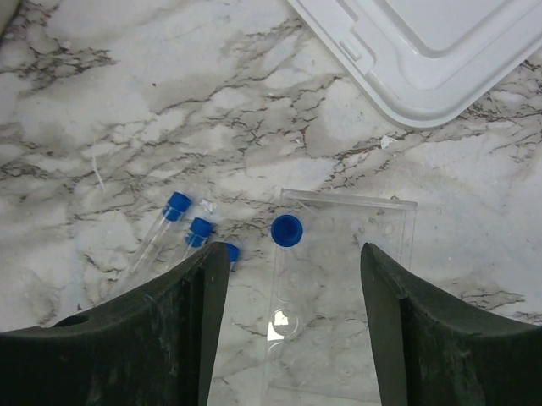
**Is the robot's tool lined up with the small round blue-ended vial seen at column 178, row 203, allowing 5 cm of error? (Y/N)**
N.

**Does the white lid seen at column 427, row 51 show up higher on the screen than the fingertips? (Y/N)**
Y.

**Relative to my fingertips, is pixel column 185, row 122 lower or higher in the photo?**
Higher.

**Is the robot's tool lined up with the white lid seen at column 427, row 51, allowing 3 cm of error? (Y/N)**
N.

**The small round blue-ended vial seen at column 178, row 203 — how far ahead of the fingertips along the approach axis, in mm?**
69 mm.

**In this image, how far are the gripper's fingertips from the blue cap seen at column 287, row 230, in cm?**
0.9 cm.

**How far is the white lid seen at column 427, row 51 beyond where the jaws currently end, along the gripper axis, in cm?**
12.6 cm.

